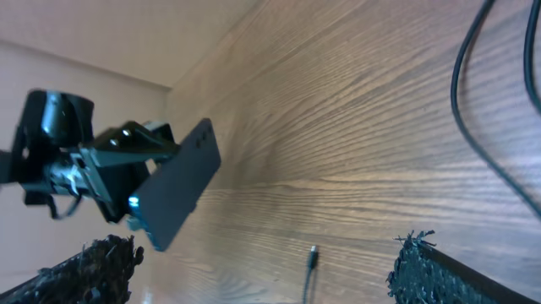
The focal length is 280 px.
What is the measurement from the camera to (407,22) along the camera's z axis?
29.5 centimetres

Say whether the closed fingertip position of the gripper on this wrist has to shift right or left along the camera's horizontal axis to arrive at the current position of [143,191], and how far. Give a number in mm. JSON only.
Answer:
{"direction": "left", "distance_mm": 111}

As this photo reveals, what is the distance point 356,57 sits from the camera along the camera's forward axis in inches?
13.58

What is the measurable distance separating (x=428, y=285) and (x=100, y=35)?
2.783 ft

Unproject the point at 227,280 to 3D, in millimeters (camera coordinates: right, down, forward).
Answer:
(-76, 244, 512)

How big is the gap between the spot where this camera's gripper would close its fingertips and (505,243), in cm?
21.7

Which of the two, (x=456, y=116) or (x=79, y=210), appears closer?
(x=456, y=116)

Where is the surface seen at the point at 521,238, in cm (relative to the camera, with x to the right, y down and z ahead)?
(18.7, 6.5, 20.2)

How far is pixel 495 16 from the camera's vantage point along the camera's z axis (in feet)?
0.762

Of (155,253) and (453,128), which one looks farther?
(155,253)

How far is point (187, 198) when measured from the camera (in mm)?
307

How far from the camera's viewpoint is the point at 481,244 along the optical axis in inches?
8.64

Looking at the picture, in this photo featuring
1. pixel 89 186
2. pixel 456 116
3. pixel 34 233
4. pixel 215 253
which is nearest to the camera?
pixel 456 116

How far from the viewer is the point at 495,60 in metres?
0.227

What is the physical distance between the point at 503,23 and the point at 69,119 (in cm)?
45.6

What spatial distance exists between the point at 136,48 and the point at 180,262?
0.586m

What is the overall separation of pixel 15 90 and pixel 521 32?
1.073m

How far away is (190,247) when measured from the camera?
0.668 metres

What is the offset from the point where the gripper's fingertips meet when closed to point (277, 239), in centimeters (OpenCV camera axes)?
(1.4, 10.0, 32.2)

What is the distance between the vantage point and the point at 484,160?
225 mm

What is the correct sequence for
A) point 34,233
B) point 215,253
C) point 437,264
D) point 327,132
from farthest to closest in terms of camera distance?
point 34,233, point 215,253, point 327,132, point 437,264

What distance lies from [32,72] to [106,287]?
0.989 m

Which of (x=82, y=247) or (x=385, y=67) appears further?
(x=82, y=247)

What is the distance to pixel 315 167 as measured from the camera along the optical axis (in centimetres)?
37.4

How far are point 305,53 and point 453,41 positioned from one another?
208 mm

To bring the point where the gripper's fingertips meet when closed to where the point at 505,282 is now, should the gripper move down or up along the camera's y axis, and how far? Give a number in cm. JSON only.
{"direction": "down", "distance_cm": 6.5}

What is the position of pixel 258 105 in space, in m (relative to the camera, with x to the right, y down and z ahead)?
(-0.019, -0.084, 0.511)
